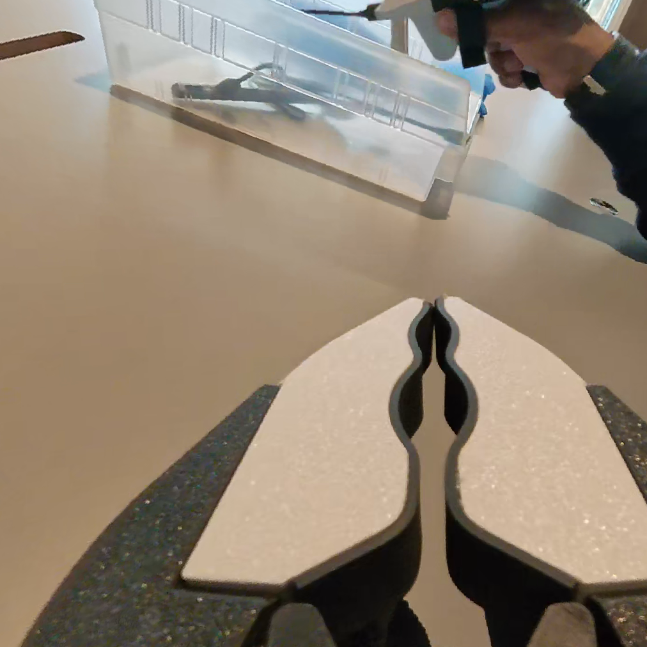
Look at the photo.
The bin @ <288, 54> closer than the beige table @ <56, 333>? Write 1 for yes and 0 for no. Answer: 0
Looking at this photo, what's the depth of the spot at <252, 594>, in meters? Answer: 0.064 meters
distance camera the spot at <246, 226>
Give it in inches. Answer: 13.7 inches
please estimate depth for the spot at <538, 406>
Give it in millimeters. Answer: 83 millimeters
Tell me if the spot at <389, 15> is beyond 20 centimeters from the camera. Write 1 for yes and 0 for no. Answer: 1
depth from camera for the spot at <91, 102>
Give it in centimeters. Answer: 43.2 centimeters
